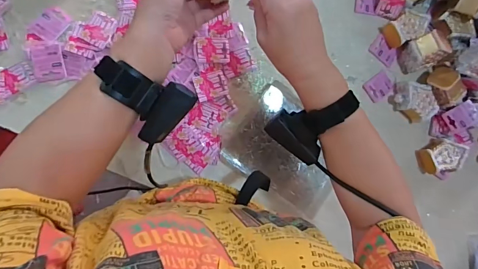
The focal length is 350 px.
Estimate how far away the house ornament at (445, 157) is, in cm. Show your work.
Edges: (415, 155), (467, 155)
True span ≈ 10.6 cm
Span in pixels = 467 − 415 = 52 px
Distance = focal length × true span / span in pixels = 350 × 10.6 / 52 = 71.3 cm
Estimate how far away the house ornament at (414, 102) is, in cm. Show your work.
Edges: (390, 102), (437, 102)
True span ≈ 9.4 cm
Span in pixels = 437 − 390 = 47 px
Distance = focal length × true span / span in pixels = 350 × 9.4 / 47 = 70.0 cm
